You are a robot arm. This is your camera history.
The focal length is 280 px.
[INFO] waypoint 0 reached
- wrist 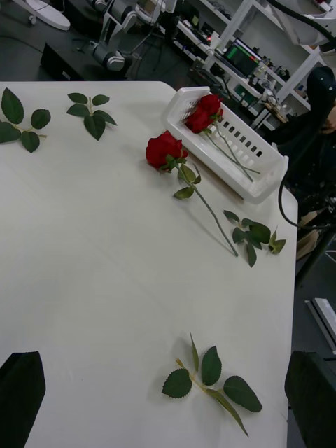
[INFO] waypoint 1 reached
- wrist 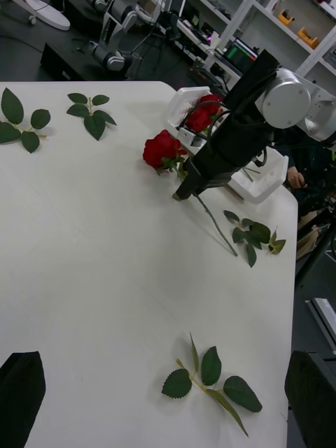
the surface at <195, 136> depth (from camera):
21.6 inches
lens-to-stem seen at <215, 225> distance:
23.7 inches
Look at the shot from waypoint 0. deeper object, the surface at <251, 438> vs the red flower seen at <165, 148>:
the red flower seen at <165, 148>
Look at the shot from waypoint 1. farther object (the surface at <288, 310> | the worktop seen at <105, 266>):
the surface at <288, 310>
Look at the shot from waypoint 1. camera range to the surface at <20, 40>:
91.8 inches
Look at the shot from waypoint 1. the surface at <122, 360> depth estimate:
12.2 inches
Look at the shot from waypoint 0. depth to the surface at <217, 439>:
12.2 inches
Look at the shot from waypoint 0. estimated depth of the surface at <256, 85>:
108.9 inches
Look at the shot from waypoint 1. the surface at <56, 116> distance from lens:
21.4 inches
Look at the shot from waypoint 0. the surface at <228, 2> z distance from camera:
186.7 inches
